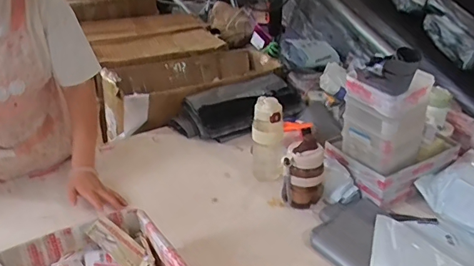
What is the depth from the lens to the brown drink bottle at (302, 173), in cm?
107.8
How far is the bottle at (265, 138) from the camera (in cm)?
116.1
